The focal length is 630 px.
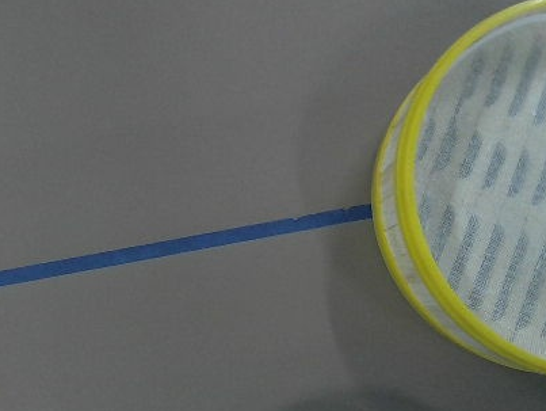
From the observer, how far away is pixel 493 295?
37.2cm

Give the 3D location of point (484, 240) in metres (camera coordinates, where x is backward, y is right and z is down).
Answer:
(-0.378, 0.124, 0.021)

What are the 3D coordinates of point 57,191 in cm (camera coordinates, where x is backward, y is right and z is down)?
(-39.6, -13.7, -0.9)

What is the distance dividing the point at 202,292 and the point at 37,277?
0.342 feet

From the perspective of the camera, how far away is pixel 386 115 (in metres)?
0.42

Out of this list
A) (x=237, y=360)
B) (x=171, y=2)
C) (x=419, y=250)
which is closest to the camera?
(x=419, y=250)

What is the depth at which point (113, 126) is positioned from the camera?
40.5 cm

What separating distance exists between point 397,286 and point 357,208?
56 millimetres

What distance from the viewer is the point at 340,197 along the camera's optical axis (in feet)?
1.33

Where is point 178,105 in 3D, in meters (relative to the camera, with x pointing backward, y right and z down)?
(-0.410, -0.061, -0.065)

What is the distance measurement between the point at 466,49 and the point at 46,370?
312mm

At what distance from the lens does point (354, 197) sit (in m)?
0.41

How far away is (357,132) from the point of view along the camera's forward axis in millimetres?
414

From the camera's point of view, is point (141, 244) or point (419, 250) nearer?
point (419, 250)

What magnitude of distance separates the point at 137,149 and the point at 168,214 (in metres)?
0.05

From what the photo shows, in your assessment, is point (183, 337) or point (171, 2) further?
point (171, 2)

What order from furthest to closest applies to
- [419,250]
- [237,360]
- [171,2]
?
[171,2] → [237,360] → [419,250]

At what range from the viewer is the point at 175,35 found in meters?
0.42

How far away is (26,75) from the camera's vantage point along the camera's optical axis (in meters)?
0.41

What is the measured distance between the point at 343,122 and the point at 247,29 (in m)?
0.09

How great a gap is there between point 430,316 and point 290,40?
7.77 inches

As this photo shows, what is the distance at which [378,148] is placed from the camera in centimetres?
41.3

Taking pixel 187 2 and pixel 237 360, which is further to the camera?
pixel 187 2
